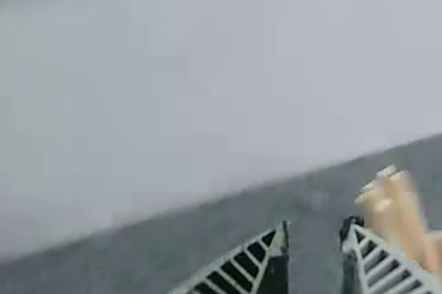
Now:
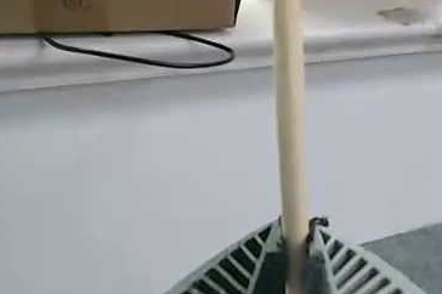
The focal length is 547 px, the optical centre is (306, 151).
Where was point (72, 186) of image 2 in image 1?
[211, 45]
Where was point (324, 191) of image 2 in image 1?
out of view
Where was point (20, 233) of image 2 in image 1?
[169, 97]
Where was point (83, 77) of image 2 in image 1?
out of view
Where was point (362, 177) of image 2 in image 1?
out of view
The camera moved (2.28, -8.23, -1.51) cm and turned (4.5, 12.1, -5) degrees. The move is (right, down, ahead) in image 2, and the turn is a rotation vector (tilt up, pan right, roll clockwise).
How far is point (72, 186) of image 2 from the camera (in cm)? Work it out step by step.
Same point in image 1: (211, 45)
Lens distortion: small
Corrected for the turn = (211, 45) rotated by (-4.5, -12.1, 5) degrees = (96, 71)
Shift in y = 71 − 186 = -115 px
Pixels from centre = 71 − 151 = -80 px
Depth = (focal length × move down − pixels from centre × move ahead) / shift = (547 × (-8.23) − (-80) × (-1.51)) / (-115) = (-4501.81 − 120.8) / (-115) = -4622.61 / (-115) = 40.2 cm
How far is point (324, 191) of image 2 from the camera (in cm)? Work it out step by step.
Same point in image 1: out of view, so can't triangulate
Depth ≈ 52.6 cm
